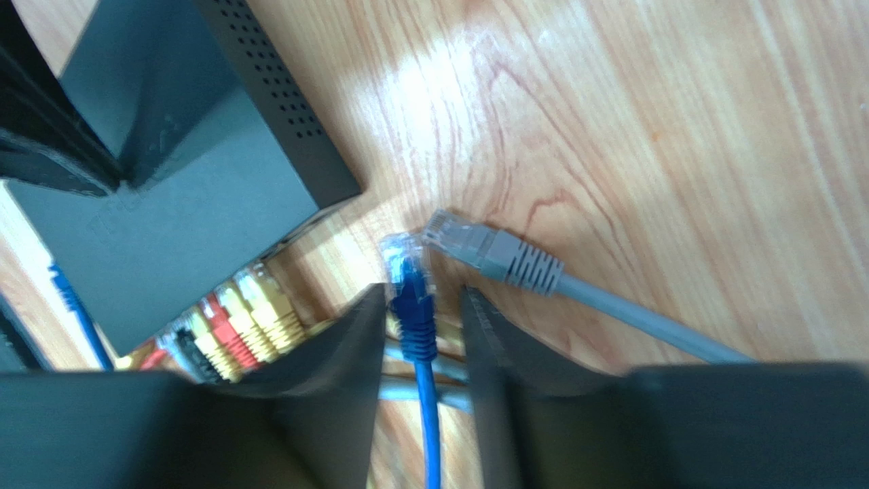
For the fingertips to be even with the switch at (153, 193), the arm must advance 35 mm.
The lateral shift required before the jaws line up with the switch at (153, 193) is 102 mm to the left.
